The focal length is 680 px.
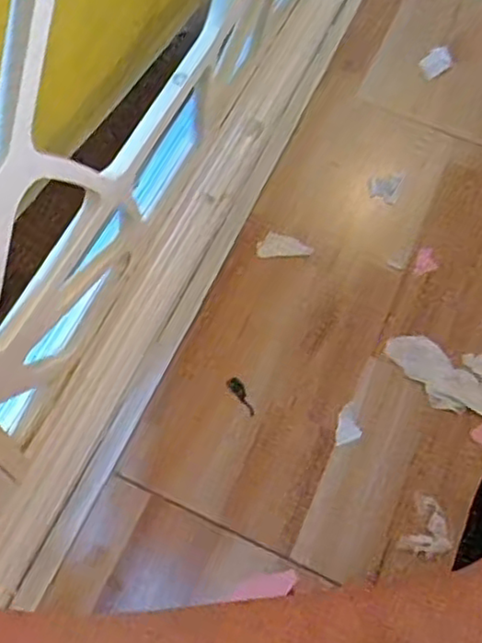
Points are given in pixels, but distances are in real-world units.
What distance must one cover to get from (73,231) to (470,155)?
700 millimetres

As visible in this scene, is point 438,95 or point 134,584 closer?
point 134,584

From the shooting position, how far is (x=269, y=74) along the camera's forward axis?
3.675ft

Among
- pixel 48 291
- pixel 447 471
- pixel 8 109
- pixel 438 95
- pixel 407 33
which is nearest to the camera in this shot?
pixel 8 109

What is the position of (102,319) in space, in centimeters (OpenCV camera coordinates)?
(-14.6, -0.2, 71.2)

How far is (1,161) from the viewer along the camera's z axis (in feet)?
1.329

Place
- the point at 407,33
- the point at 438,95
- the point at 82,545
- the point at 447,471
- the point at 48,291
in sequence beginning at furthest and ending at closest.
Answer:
the point at 438,95
the point at 407,33
the point at 447,471
the point at 82,545
the point at 48,291

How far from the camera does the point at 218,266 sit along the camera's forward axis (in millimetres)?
826

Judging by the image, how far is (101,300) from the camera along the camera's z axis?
0.709 metres

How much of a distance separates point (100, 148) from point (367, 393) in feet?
1.617

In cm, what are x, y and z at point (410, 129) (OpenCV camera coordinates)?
(25.4, -28.8, 101.0)

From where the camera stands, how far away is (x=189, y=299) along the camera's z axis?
0.801m

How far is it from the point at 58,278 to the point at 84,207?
0.067 metres

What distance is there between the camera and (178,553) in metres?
0.670

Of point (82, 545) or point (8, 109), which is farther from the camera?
point (82, 545)

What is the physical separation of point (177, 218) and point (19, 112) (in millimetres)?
355

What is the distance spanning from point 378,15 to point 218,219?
0.815 m

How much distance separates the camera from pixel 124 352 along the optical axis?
737 millimetres

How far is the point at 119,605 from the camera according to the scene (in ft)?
2.095

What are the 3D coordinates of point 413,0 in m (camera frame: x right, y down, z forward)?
(0.322, -0.599, 1.252)

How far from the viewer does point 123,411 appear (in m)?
0.736

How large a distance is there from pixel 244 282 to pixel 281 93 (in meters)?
0.482

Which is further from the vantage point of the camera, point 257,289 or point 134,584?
point 257,289
